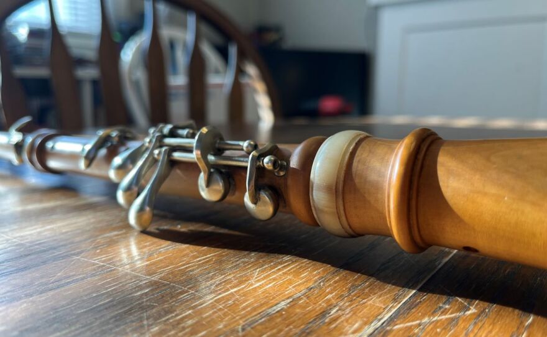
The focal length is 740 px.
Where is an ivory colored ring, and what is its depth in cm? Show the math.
Location: (332, 181)
Edges: (328, 231), (337, 133)
Apparent span = √((337 − 328)² + (231 − 133)²) = 98 px
Physical span ≈ 4.0 cm
Distance from the camera = focal length × physical span ÷ apparent span = 740 × 4.0 ÷ 98 = 30.2 cm
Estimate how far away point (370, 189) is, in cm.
29.6
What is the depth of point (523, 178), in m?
0.287
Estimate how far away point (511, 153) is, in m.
0.289
